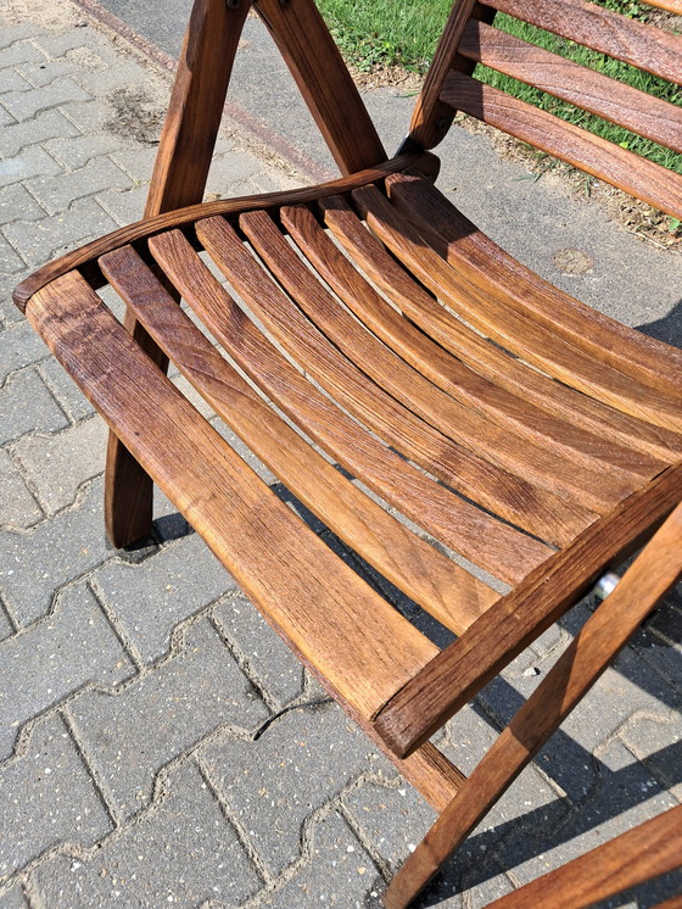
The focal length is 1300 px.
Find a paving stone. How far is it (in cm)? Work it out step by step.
Pixel: (165, 715)
Opposite edges: (96, 764), (235, 664)
Size in the image = sqrt((235 - 96)^2 + (764 - 664)^2) = 171 px
True size: about 17.0 cm
Distance from the camera = focal length * true size / size in the image = 1300 * 17.0 / 171 = 129.2 cm
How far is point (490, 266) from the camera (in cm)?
129.0
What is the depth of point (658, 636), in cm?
138.2
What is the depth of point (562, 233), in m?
1.91
